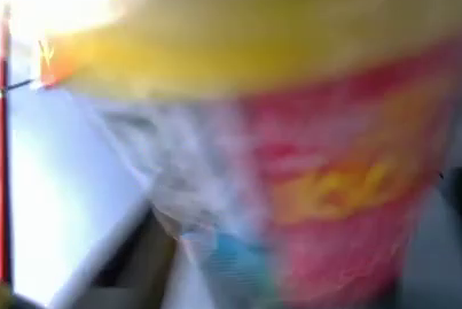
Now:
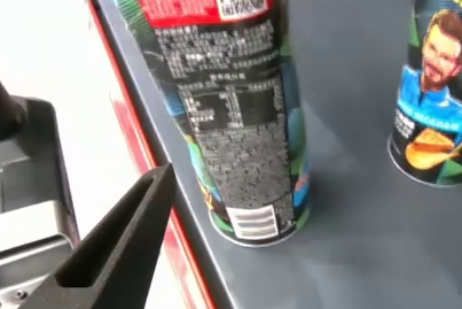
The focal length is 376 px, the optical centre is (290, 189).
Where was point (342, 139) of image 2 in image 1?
out of view
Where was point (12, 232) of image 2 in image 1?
out of view
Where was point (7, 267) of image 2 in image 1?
out of view
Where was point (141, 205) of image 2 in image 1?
on the gripper
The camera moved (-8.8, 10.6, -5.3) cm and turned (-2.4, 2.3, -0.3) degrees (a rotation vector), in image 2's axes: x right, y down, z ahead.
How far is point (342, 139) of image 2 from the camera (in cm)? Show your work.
Match in image 1: out of view, so can't triangulate
Estimated depth ≈ 27.7 cm
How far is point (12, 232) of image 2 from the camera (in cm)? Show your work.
Match in image 1: out of view, so can't triangulate
Estimated depth ≈ 41.1 cm
